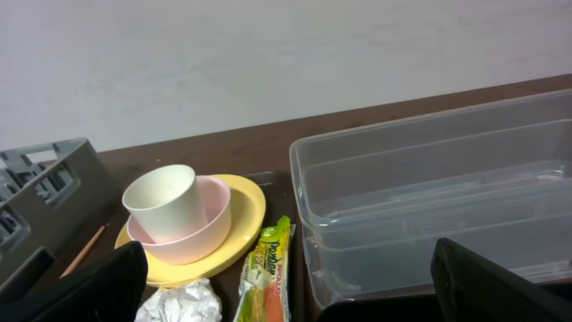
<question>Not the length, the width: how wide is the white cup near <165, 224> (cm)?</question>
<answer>approximately 6 centimeters</answer>
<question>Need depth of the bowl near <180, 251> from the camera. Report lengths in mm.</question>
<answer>approximately 294 millimeters</answer>
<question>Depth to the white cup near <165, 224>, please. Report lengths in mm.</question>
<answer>approximately 282 millimeters</answer>
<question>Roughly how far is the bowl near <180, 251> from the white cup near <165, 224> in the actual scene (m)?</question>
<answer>approximately 0.03 meters</answer>
